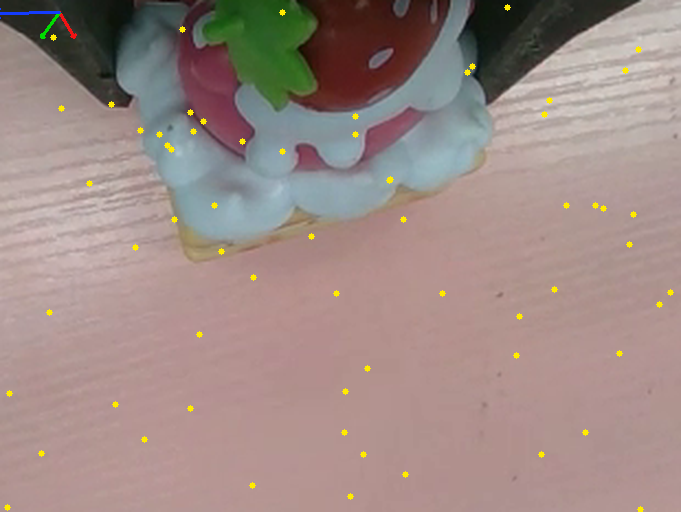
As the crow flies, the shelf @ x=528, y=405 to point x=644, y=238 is 3.9 cm.
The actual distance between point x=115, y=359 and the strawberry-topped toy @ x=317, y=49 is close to 8.3 cm.
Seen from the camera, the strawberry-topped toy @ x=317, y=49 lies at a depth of 9.9 cm.
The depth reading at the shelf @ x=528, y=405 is 17.4 cm.
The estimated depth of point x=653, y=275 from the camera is 17.3 cm.
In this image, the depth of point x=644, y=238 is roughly 17.1 cm.
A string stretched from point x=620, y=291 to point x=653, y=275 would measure 0.7 cm.
